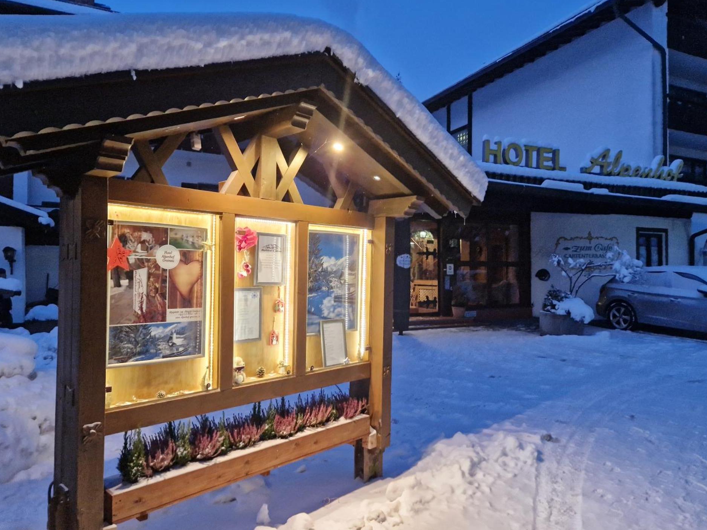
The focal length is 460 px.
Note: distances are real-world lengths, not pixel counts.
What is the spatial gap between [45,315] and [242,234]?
9.98 metres

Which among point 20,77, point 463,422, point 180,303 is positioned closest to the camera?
point 20,77

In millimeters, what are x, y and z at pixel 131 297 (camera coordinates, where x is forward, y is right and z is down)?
(2957, -1402, 206)

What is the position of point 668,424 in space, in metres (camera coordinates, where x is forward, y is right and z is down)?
(5.39, 3.68, 1.85)

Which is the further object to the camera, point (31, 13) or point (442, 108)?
point (442, 108)

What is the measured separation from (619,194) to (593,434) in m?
9.46

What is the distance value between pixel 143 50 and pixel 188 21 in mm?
329

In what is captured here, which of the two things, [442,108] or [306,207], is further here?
[442,108]

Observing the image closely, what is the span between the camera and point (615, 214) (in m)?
14.2

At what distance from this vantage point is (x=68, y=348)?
270 centimetres

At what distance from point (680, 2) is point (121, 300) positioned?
20555 millimetres

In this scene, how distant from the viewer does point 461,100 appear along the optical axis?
22907mm

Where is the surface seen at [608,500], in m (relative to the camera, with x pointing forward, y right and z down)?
(3.70, 2.04, 1.88)

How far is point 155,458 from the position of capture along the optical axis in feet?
9.74

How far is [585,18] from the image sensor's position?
16.1 metres

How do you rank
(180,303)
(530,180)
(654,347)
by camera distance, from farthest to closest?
(530,180), (654,347), (180,303)

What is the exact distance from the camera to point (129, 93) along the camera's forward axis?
2324mm

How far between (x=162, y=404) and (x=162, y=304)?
0.64 meters

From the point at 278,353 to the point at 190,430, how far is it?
87 cm

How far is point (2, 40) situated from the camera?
187 cm

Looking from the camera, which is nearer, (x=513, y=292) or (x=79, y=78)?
(x=79, y=78)

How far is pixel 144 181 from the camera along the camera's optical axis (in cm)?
295

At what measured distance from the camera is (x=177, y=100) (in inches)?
98.7
